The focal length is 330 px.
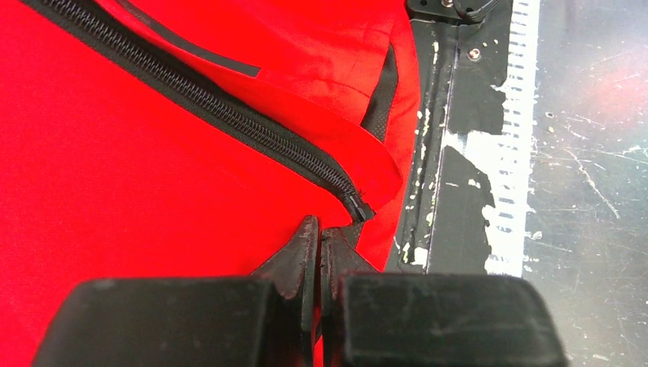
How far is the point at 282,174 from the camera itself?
172 millimetres

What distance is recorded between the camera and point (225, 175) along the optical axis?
0.176 metres

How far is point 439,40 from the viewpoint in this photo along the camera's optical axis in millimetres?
286

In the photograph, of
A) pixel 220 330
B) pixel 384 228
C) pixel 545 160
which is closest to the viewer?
pixel 220 330

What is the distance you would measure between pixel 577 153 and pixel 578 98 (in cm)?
4.9

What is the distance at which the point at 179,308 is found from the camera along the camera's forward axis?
0.032 metres

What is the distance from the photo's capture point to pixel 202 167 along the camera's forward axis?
17.6 cm

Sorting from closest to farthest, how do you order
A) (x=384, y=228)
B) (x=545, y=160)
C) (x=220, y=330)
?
(x=220, y=330) → (x=384, y=228) → (x=545, y=160)

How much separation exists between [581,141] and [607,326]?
0.137 metres

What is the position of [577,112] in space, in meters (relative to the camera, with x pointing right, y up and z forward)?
(0.206, 0.059, 0.265)

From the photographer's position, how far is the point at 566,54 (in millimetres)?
279

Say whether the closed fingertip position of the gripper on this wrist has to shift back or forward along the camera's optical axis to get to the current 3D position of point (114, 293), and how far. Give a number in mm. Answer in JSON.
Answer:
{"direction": "back", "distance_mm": 116}

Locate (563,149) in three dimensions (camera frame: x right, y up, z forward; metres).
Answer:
(0.188, 0.029, 0.257)

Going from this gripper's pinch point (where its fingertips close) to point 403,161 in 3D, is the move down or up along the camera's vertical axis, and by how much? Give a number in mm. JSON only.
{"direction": "up", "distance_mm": 36}

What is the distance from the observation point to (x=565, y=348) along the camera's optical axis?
8.65 inches

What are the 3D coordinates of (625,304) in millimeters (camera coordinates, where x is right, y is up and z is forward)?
(209, -82, 226)

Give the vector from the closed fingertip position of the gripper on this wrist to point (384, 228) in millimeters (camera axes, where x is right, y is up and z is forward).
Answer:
(43, -11, 69)

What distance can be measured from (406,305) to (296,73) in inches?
7.69

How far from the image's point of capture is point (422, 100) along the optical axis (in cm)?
27.4

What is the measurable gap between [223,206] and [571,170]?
25.8 cm

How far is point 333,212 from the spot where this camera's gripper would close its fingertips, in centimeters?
2.3

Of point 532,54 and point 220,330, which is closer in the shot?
point 220,330

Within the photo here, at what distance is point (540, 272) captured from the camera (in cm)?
23.3

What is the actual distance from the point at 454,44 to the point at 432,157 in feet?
0.349

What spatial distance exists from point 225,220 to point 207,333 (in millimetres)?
149

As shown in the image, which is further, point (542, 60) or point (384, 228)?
point (542, 60)

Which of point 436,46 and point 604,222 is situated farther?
point 436,46
